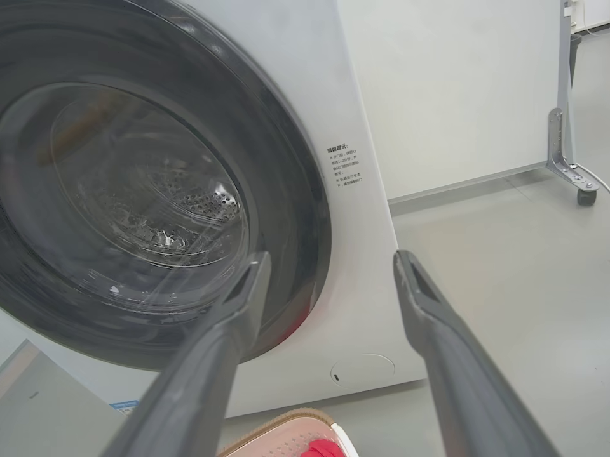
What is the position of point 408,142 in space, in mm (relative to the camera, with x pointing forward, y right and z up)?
(920, 308, 256)

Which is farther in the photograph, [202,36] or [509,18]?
[509,18]

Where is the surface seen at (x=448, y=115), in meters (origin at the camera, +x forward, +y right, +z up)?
(0.877, 0.411, 0.326)

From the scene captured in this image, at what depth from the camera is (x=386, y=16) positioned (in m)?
0.78

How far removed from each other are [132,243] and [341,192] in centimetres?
32.6

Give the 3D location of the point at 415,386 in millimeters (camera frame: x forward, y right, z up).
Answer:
(559, 210, -304)

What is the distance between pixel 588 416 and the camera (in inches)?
15.70

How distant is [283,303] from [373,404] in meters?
0.31

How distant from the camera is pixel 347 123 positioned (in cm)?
34.6

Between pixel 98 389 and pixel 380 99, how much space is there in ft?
3.03

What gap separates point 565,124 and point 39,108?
1.20 meters

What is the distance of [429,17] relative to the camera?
0.77 meters

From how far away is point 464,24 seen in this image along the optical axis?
2.536ft

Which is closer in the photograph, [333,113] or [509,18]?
[333,113]

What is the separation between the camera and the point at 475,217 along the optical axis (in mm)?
953

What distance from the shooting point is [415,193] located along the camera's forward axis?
1003mm

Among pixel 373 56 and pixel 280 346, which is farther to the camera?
pixel 373 56

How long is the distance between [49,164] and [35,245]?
0.11 metres

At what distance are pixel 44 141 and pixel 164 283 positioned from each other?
22.4 cm

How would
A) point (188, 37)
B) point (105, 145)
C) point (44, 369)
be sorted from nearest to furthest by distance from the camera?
point (188, 37) < point (105, 145) < point (44, 369)

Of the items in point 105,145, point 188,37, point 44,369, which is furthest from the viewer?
point 44,369

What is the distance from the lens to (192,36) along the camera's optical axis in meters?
0.29

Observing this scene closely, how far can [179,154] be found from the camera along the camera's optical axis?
41.7 cm
